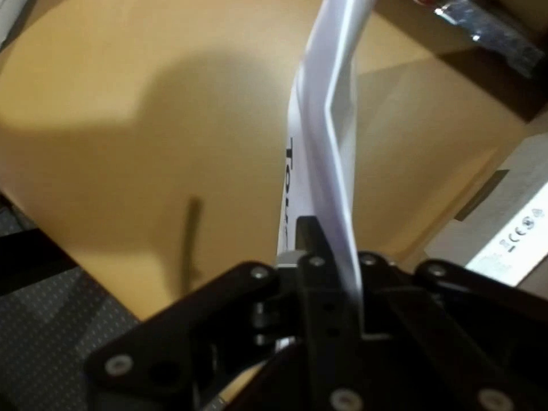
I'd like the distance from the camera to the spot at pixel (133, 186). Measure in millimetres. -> 462 millimetres
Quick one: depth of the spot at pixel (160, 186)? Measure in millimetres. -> 454 millimetres
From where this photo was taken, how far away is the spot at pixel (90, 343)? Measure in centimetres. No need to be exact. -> 109 centimetres
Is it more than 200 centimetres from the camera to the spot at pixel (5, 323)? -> no
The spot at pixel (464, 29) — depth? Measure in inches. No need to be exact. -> 15 inches
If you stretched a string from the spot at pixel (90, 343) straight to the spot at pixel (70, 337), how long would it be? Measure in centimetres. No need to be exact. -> 6 centimetres
